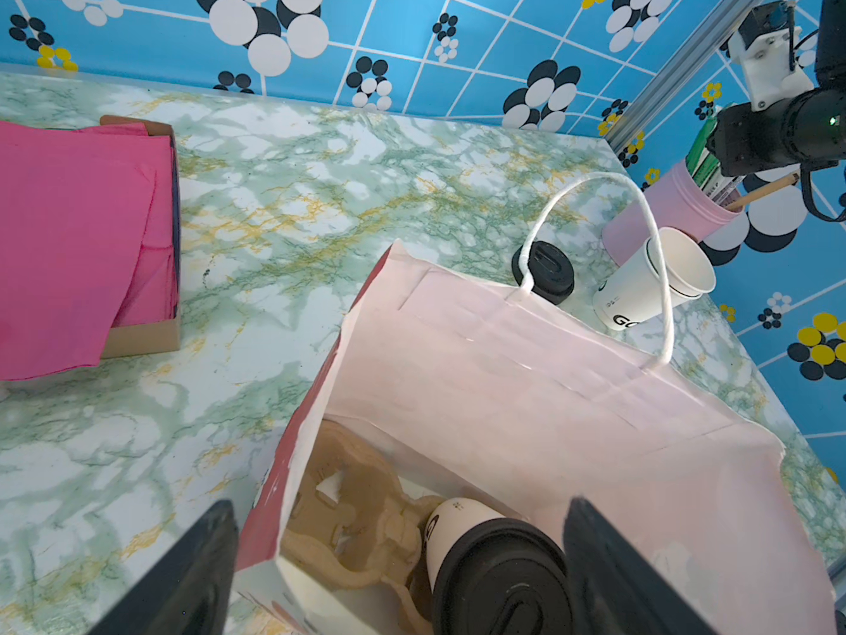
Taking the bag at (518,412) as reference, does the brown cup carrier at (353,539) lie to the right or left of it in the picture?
left
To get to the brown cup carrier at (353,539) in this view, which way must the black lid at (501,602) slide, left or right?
left
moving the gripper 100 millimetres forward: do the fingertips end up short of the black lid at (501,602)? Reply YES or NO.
NO.
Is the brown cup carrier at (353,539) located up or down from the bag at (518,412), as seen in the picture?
down
